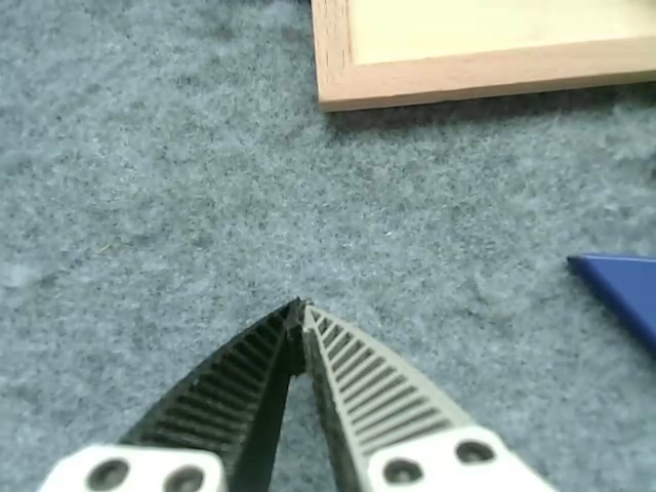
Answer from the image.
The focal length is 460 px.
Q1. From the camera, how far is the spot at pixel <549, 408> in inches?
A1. 4.9

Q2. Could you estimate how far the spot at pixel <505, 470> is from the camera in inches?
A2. 2.7

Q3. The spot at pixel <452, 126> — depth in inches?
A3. 5.2

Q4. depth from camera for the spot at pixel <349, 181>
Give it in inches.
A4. 5.2

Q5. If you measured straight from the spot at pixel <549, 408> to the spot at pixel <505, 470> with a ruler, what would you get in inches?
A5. 2.6

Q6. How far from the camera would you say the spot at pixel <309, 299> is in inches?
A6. 5.2

